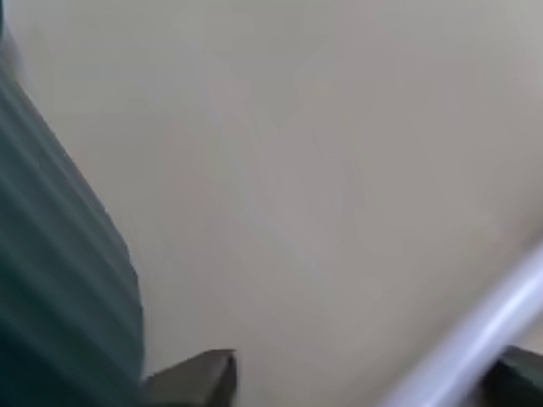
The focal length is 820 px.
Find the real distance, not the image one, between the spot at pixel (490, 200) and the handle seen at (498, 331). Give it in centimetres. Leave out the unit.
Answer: 3.0
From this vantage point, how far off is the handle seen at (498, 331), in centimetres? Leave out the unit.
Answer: 9.2
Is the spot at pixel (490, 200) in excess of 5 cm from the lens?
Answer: Yes.
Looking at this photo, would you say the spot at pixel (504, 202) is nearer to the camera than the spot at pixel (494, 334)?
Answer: No.
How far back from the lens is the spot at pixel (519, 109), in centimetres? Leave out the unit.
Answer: 12.6
